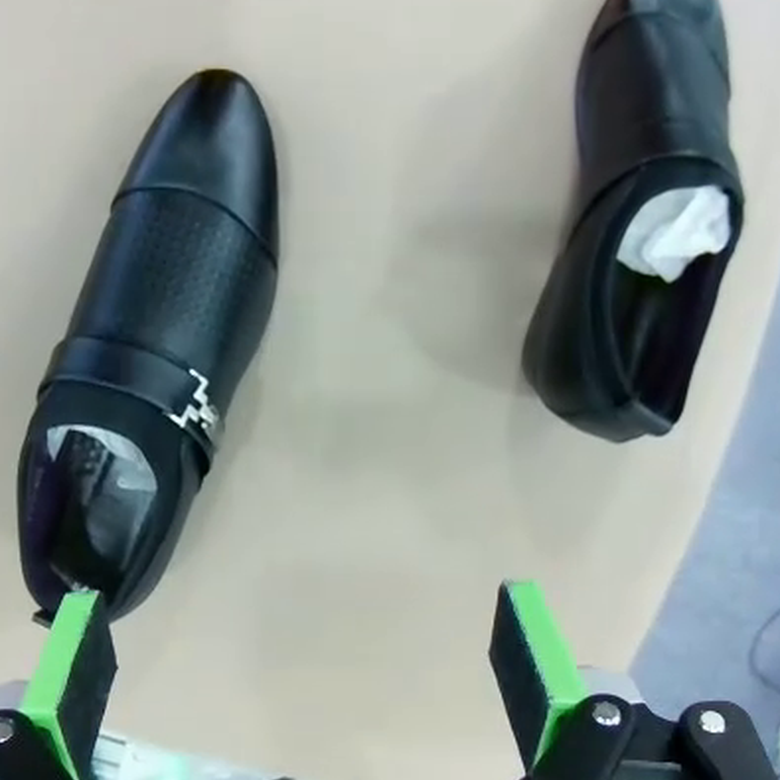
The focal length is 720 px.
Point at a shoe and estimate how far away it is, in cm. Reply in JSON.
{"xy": [155, 346], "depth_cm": 29.7}
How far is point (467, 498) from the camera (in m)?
0.386
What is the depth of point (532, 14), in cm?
33.1
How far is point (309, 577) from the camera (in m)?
0.397
